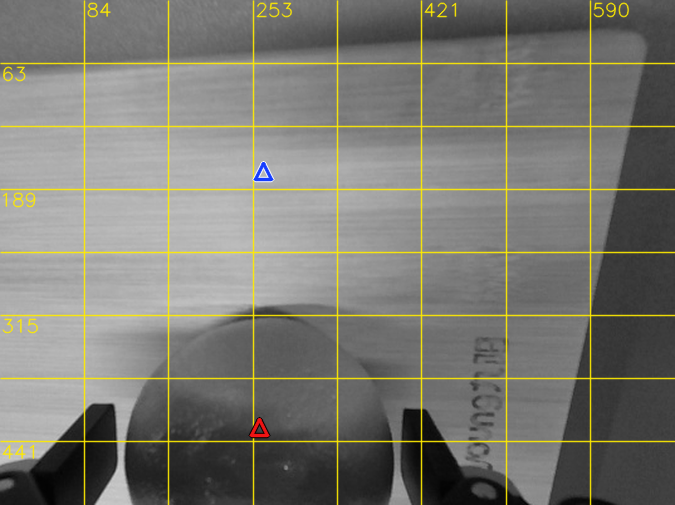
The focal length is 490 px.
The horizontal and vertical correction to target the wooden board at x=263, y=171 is 0.1 inches right and 3.4 inches up.
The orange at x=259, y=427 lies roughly 2.0 inches from the fingertips.
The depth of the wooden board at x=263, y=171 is 5.5 inches.
